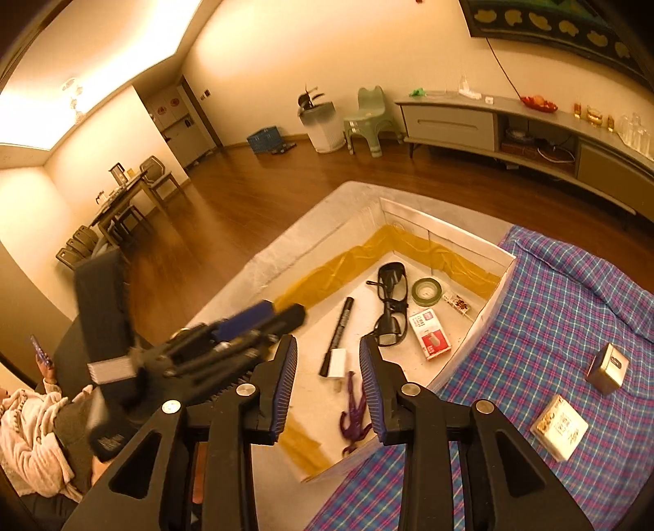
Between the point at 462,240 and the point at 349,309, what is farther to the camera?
the point at 349,309

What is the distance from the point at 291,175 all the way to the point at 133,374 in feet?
7.320

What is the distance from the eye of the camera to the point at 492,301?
0.667ft

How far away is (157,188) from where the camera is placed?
3103mm

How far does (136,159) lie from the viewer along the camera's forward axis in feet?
9.155

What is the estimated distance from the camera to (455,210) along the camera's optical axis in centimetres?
46.5

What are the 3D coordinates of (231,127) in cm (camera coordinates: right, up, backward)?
(-167.9, 263.4, -362.4)

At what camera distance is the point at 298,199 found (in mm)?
1730

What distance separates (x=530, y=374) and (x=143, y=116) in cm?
478.7

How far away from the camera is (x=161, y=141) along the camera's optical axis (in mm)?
3013

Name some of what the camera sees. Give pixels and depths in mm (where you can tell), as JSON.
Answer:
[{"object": "small white block", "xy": [338, 362], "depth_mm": 317}, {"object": "pale fuzzy sleeve", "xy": [28, 433]}, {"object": "black marker", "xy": [339, 331], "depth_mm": 374}, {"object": "small metal tin", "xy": [609, 368]}]

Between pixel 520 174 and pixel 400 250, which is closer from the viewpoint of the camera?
pixel 400 250

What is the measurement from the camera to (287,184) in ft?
6.533

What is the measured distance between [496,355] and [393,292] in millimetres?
180

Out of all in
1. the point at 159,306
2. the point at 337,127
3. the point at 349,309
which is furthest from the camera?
the point at 337,127

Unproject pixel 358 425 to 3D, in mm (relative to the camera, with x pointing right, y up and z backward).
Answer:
(39, -180, -265)

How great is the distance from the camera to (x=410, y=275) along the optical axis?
0.398 m

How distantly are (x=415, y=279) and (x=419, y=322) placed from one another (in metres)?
0.087
